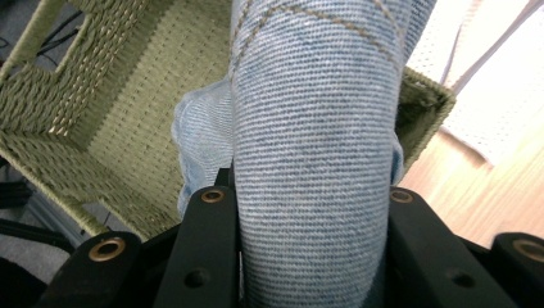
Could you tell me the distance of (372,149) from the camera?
0.208 ft

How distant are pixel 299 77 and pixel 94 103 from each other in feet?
1.38

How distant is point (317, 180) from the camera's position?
0.203 feet

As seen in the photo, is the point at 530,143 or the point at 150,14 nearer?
the point at 530,143

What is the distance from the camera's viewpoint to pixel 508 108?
28.6cm

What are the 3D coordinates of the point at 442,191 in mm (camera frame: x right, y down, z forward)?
(182, 40, 296)

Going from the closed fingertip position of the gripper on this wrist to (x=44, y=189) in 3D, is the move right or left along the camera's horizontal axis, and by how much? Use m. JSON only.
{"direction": "left", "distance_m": 0.231}

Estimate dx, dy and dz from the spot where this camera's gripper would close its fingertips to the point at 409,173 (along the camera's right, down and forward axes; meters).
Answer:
(0.141, 0.019, 0.192)

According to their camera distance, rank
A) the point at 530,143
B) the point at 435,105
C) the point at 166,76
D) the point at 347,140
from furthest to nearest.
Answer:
the point at 166,76
the point at 530,143
the point at 435,105
the point at 347,140

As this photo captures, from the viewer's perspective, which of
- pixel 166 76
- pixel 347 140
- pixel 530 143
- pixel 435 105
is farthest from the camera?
pixel 166 76

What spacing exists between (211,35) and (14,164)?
0.26m

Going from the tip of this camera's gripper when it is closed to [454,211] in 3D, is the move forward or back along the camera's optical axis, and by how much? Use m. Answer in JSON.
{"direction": "forward", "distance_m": 0.181}

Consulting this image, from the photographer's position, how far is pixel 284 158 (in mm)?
63

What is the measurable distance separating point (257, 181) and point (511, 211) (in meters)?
0.33

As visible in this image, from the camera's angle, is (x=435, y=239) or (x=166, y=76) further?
(x=166, y=76)

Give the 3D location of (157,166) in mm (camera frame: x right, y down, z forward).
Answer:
(-151, 16, 366)

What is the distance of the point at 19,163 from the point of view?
279 millimetres

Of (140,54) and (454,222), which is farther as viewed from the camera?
(140,54)

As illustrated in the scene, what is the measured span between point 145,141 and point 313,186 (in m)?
0.36

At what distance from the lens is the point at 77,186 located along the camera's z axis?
0.30 m

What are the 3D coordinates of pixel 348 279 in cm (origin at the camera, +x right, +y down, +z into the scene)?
(1.7, 2.8, 6.3)

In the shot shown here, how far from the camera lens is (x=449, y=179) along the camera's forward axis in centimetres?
29.5

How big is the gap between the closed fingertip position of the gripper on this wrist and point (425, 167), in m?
0.24

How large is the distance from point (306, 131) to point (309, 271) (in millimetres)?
31

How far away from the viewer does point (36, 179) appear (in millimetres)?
271

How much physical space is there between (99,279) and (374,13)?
0.08 meters

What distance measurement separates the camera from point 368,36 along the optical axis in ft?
0.20
